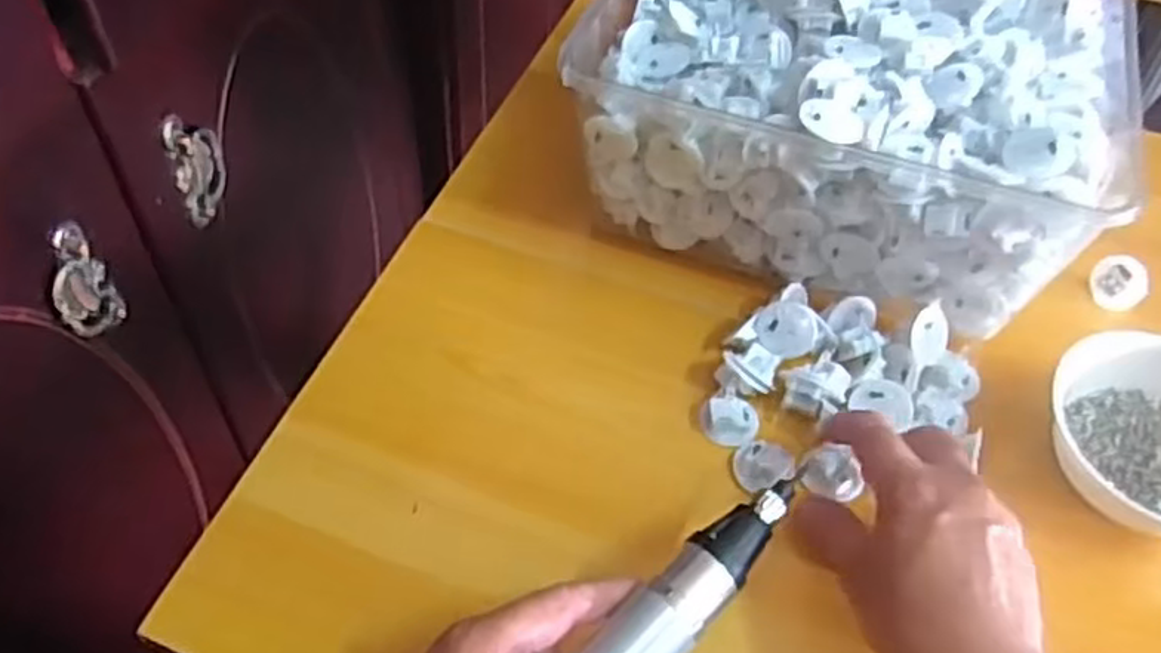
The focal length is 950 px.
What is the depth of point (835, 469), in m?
0.495
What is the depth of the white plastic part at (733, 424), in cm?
53.2
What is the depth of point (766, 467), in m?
0.510
